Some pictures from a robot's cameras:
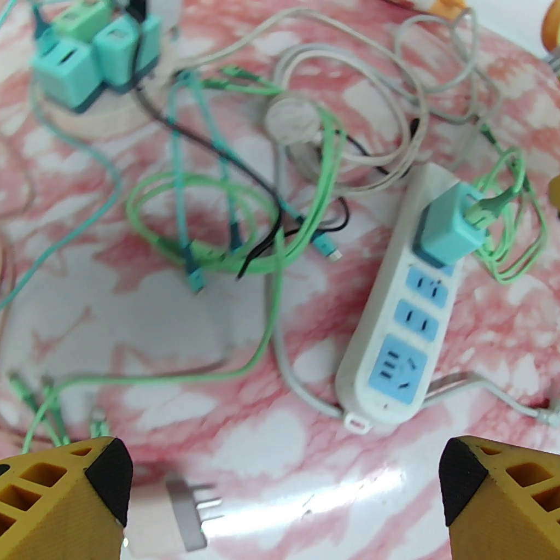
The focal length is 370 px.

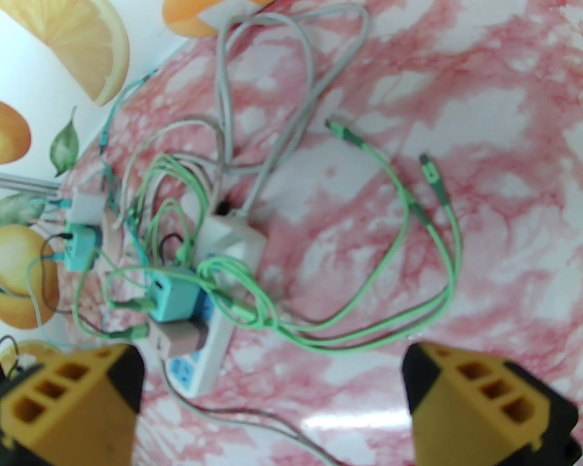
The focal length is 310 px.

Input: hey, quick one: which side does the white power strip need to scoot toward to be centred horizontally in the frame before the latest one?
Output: left
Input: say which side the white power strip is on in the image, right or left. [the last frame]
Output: left
